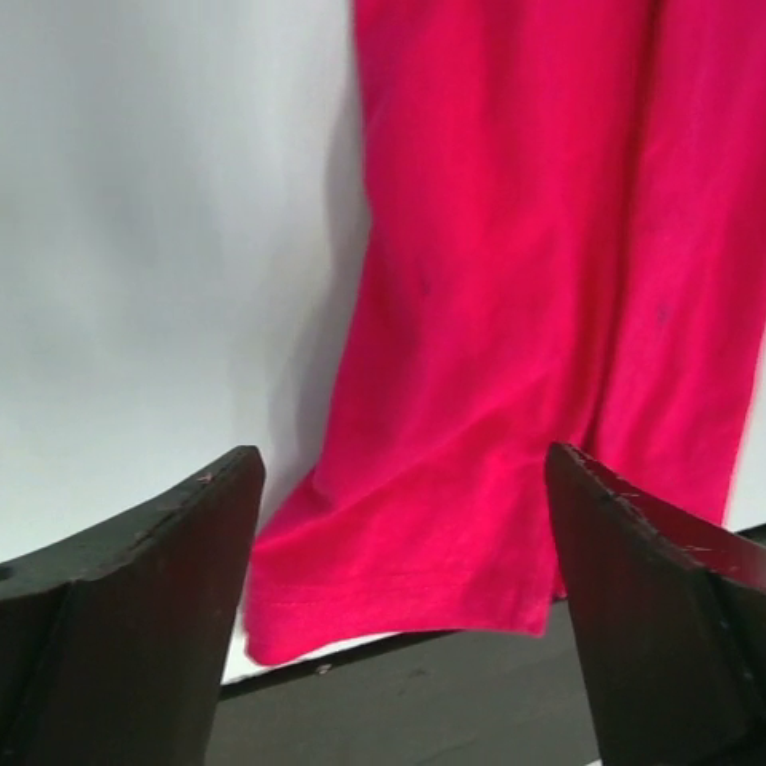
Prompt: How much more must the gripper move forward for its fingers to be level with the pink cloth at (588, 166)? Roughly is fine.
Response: ~4 inches.

